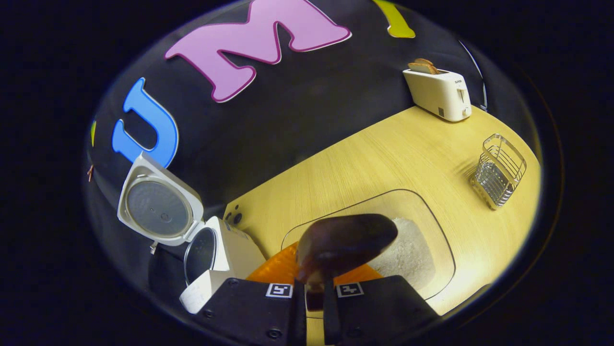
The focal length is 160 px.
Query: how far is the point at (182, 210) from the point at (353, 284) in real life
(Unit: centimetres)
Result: roughly 38.5 centimetres
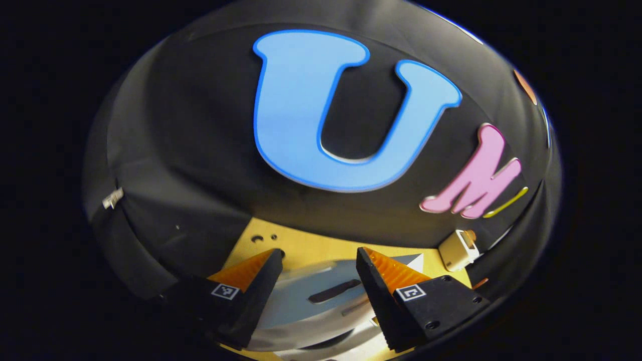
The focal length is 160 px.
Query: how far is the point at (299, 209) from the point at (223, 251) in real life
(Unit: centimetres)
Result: roughly 42.0 centimetres
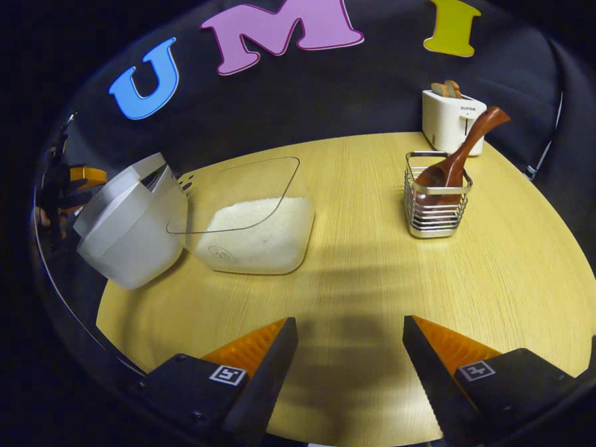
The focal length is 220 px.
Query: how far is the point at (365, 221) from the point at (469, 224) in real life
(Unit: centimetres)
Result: roughly 17.2 centimetres
